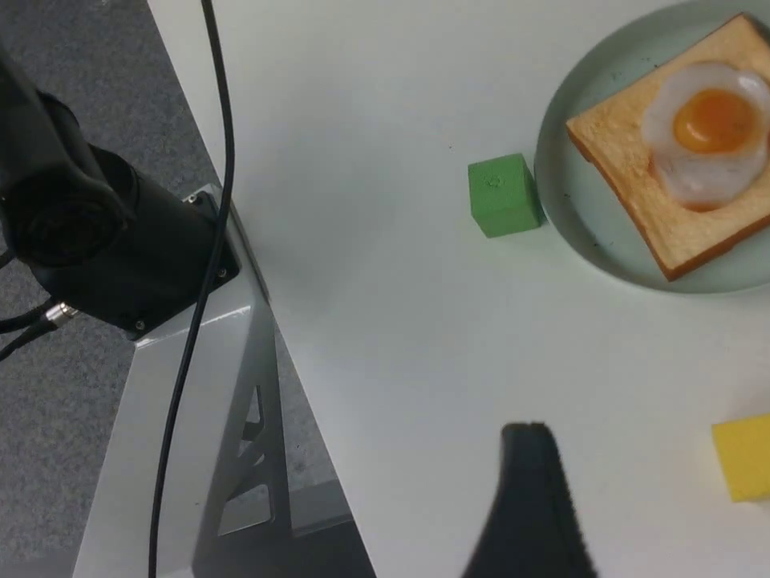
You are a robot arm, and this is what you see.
[request] If the photo is rotated 180 degrees, on which side of the green cube near x=503, y=189 does the yellow cube near x=759, y=450 appear, right or left?
[reply] left
[request] Of the yellow cube near x=759, y=450 or the green cube near x=503, y=189, which would a left-moving sweep hit last?
[reply] the green cube
